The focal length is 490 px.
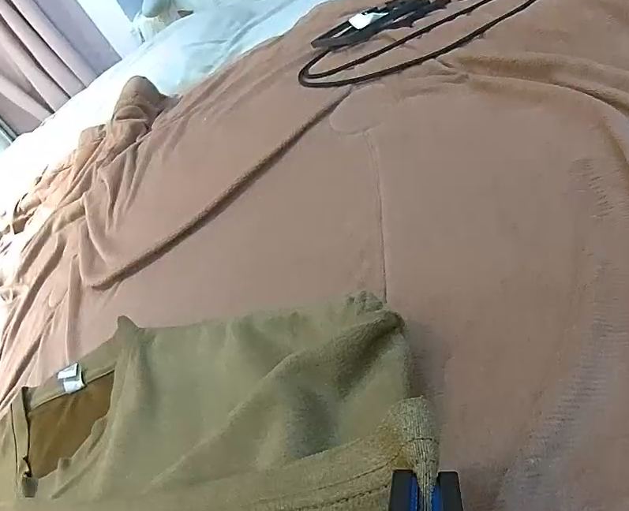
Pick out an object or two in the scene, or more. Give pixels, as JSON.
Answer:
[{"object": "black cable", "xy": [430, 12]}]

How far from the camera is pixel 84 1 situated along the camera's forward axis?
4.487 ft

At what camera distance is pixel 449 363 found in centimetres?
18.8

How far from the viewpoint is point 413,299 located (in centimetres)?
22.0

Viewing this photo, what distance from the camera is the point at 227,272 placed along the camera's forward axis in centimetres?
32.4
